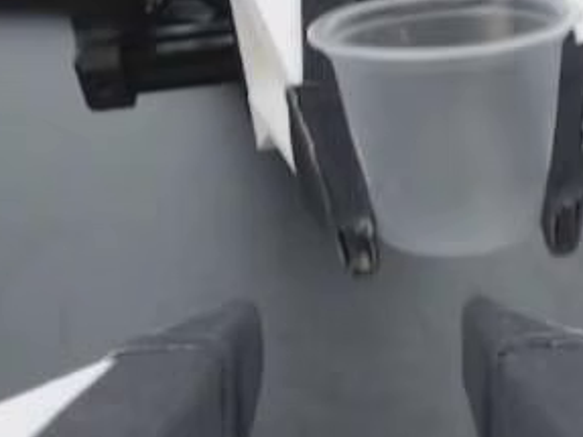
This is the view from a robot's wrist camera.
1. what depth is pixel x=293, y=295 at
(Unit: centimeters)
about 44.5 centimeters
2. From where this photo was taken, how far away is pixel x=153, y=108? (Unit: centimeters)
about 54.2 centimeters
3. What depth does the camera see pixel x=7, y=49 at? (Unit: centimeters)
about 58.1 centimeters
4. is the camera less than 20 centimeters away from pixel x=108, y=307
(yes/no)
no
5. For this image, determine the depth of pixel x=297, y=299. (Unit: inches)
about 17.4 inches
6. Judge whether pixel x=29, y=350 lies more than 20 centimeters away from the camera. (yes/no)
yes
